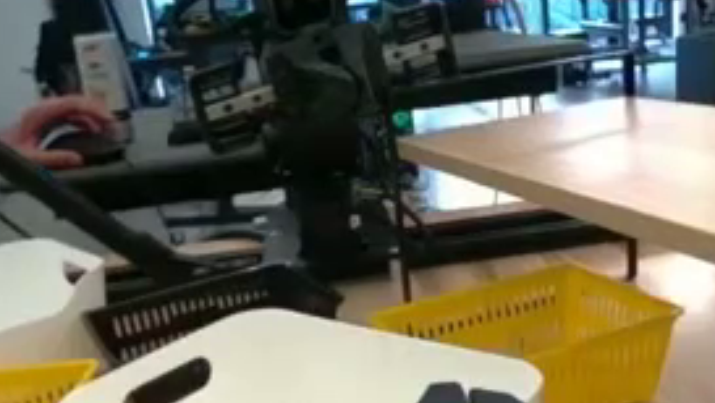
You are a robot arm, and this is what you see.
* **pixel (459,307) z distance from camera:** 53.1 cm
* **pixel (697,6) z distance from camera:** 351.7 cm
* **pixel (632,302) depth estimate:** 51.6 cm
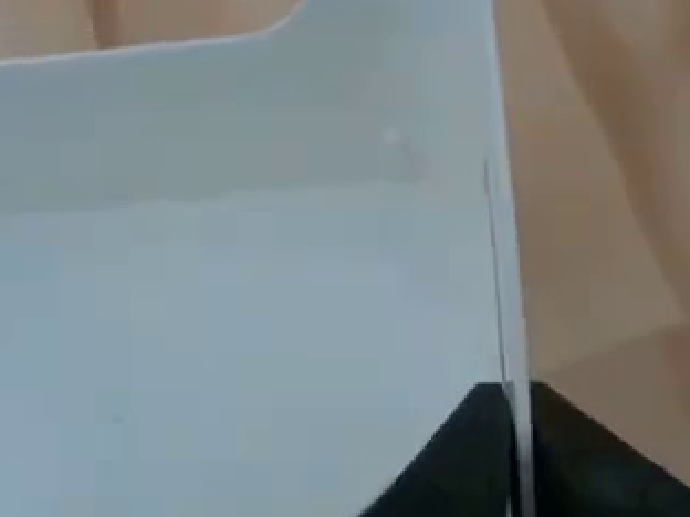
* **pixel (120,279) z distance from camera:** 20.2 cm
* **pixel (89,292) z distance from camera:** 20.3 cm
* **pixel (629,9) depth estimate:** 20.8 cm
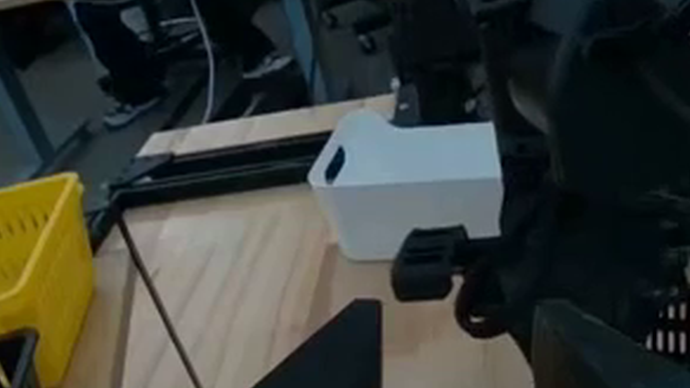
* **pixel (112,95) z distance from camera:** 364.8 cm
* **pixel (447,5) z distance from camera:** 65.7 cm
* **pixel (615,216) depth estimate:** 30.8 cm
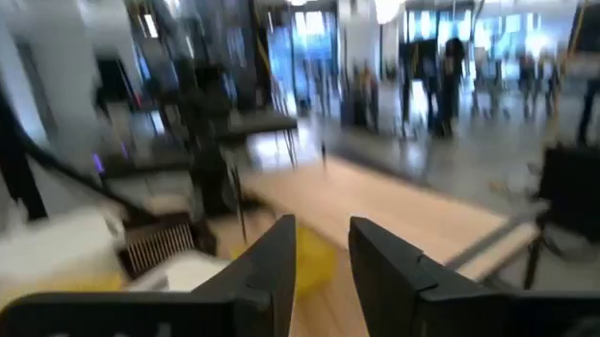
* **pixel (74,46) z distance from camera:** 311.4 cm
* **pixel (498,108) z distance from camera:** 349.1 cm
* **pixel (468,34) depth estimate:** 333.7 cm
